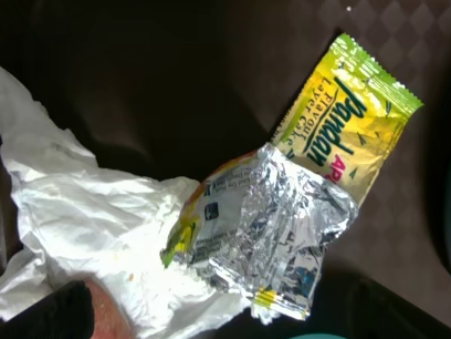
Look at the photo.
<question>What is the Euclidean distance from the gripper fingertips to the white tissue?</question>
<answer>0.072 m</answer>
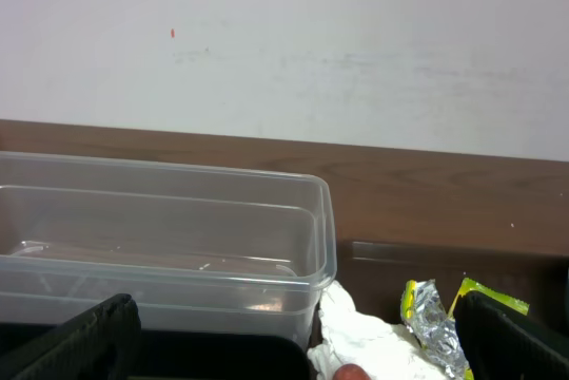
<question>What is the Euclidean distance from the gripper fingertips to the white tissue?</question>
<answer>0.190 m</answer>
